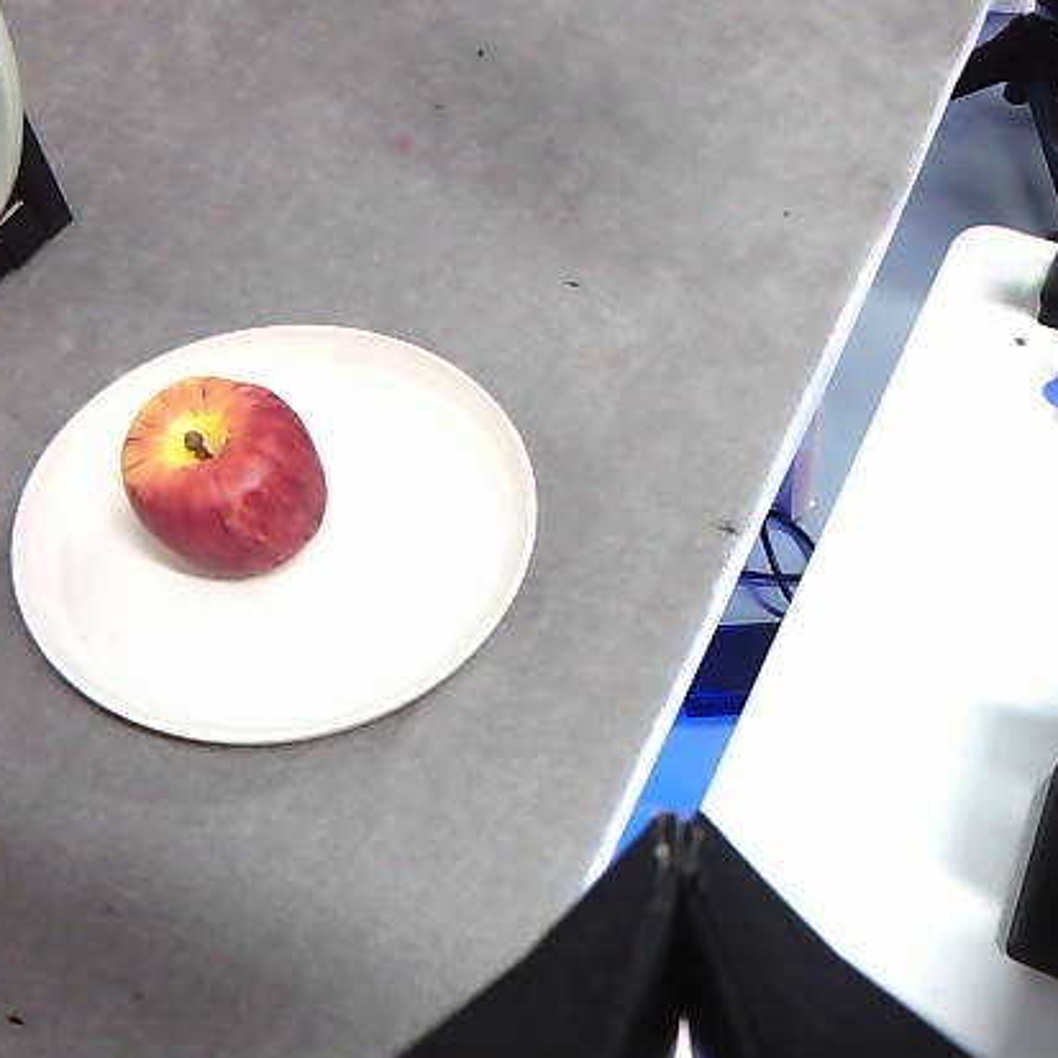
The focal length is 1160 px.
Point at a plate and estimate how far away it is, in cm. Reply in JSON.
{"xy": [316, 646], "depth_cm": 46.2}
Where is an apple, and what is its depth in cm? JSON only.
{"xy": [219, 462], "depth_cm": 44.3}
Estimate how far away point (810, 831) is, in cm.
45.0
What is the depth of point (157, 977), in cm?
39.9
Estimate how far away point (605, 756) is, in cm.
45.2
